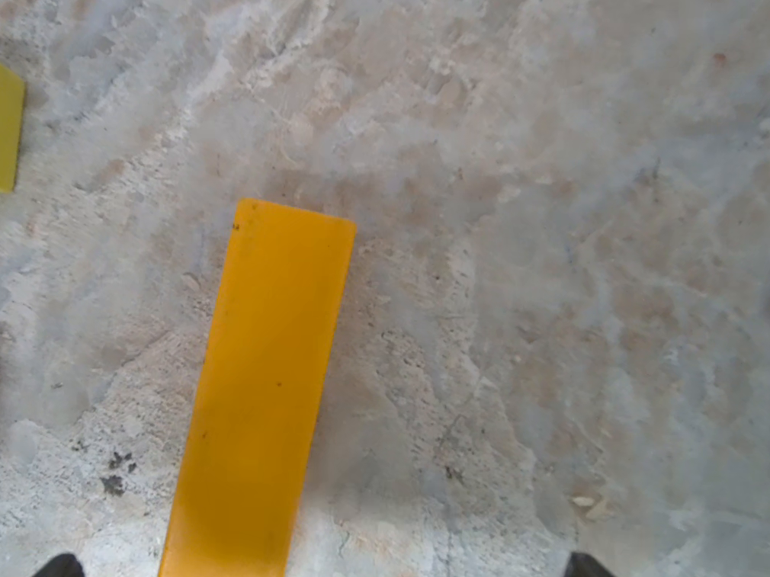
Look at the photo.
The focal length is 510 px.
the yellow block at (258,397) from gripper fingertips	4 cm
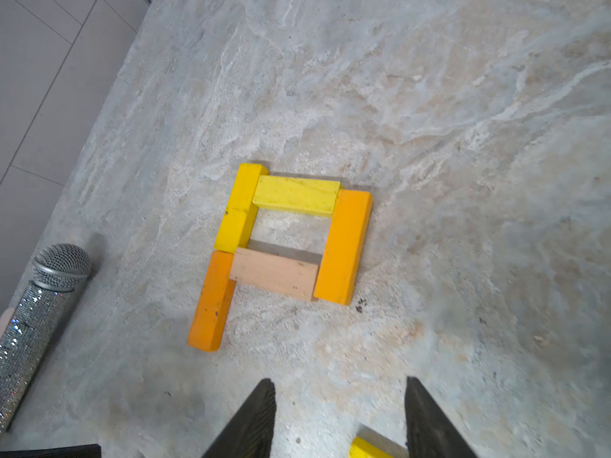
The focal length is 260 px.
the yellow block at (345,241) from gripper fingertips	14 cm
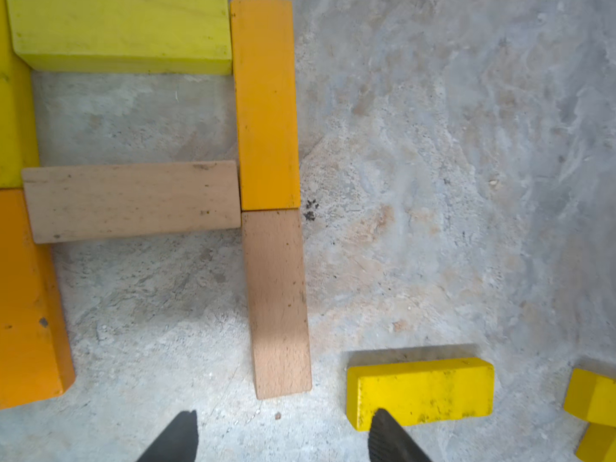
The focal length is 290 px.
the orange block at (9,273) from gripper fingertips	13 cm
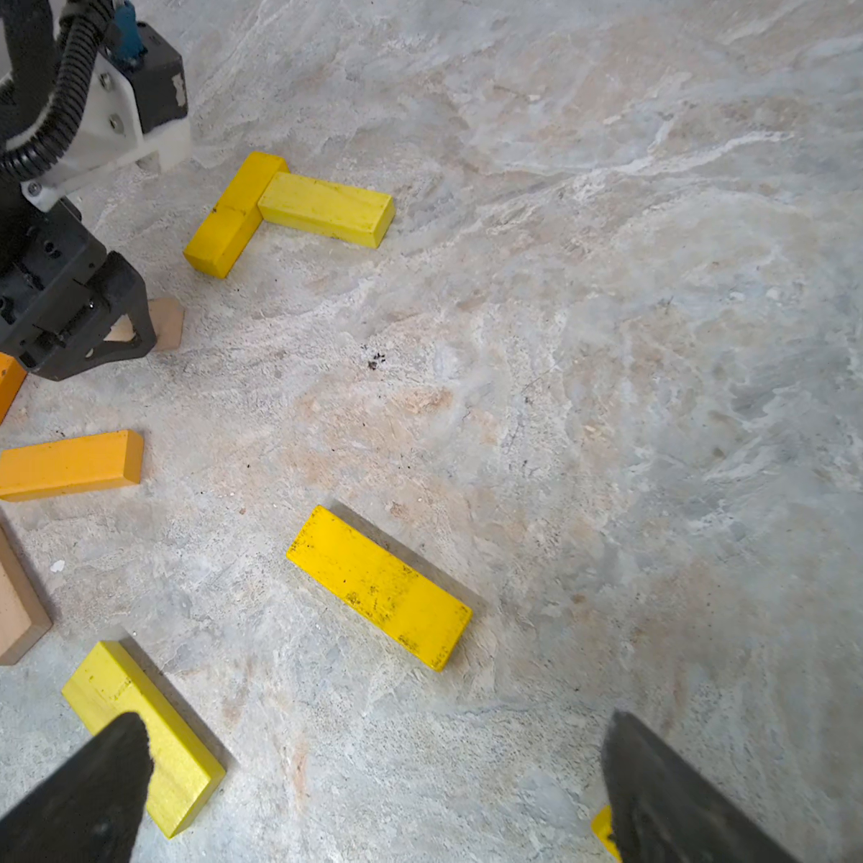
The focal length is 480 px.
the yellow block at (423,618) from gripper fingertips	13 cm
